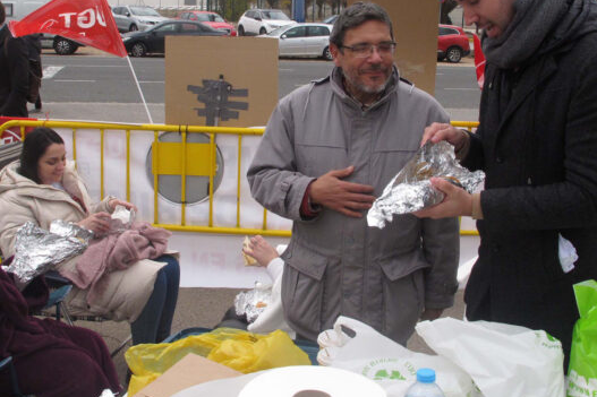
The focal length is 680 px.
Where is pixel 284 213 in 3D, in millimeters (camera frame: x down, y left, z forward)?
(51, 47, 2362)

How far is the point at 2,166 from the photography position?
13.1ft

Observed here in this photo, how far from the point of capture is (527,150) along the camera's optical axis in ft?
6.34

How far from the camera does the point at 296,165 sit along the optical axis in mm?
2534

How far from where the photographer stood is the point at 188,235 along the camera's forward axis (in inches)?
185

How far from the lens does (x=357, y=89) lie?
2.46m

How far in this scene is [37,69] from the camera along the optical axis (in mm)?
10125

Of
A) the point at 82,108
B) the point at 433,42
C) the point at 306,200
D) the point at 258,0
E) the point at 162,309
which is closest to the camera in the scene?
the point at 306,200

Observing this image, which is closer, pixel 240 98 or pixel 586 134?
pixel 586 134

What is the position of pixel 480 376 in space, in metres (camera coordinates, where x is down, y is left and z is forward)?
(0.44, -0.45, 1.69)

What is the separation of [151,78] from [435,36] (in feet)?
48.9

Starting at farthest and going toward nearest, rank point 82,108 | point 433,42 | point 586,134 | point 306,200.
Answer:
point 82,108 > point 433,42 > point 306,200 > point 586,134

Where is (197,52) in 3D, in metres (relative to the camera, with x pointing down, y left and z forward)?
(-0.97, 0.67, 4.48)

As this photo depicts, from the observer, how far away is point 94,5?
15.6 ft

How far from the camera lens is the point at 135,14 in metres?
35.5

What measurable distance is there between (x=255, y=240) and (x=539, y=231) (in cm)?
145

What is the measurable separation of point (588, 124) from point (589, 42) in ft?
0.73

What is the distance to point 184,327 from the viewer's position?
433 centimetres

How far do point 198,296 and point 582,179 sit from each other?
3.47m

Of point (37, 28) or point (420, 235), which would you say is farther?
point (37, 28)

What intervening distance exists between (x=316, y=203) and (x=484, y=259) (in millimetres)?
582

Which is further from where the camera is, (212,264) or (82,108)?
(82,108)

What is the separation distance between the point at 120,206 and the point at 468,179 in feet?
8.08
